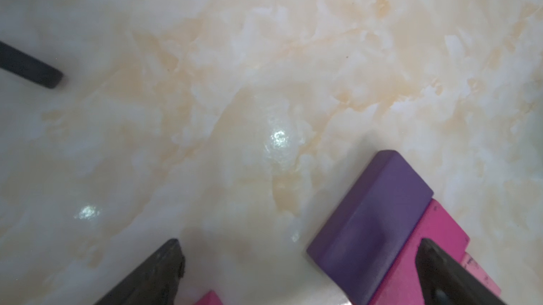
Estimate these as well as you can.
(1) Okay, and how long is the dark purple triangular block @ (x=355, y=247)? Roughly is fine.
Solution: 58 mm
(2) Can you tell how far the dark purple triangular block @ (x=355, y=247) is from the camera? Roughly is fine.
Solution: 102 mm
